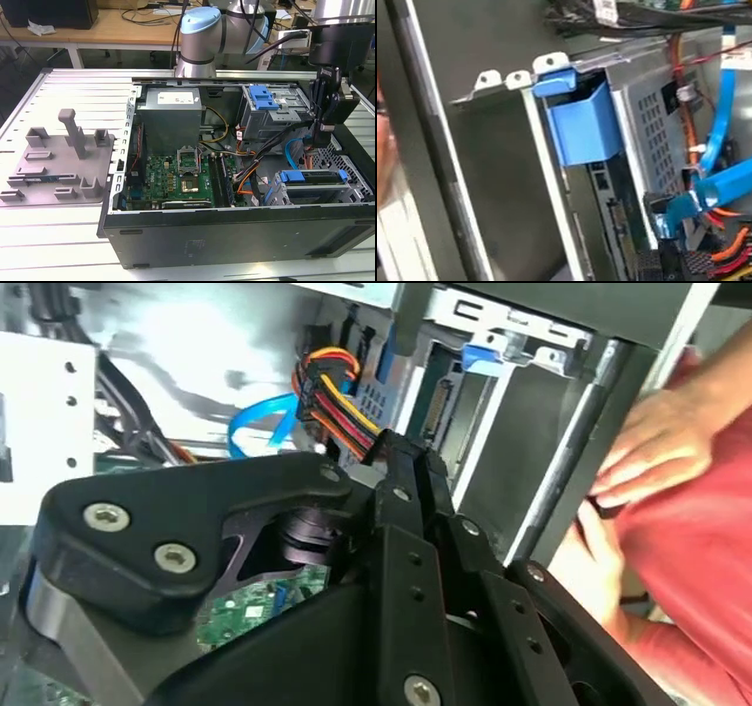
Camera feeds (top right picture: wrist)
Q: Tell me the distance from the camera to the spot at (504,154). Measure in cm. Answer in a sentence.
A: Measured from the camera, the spot at (504,154) is 29 centimeters away.
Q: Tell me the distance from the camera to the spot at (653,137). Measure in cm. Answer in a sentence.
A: Measured from the camera, the spot at (653,137) is 23 centimeters away.
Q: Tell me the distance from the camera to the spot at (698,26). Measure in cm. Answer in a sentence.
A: Measured from the camera, the spot at (698,26) is 25 centimeters away.
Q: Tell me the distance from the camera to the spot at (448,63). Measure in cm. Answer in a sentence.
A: Measured from the camera, the spot at (448,63) is 24 centimeters away.
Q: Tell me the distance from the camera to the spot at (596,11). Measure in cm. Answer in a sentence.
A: Measured from the camera, the spot at (596,11) is 26 centimeters away.
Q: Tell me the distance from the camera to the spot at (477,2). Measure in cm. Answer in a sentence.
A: Measured from the camera, the spot at (477,2) is 28 centimeters away.
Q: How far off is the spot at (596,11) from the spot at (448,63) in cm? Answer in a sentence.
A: The straight-line distance between the spot at (448,63) and the spot at (596,11) is 8 centimeters.
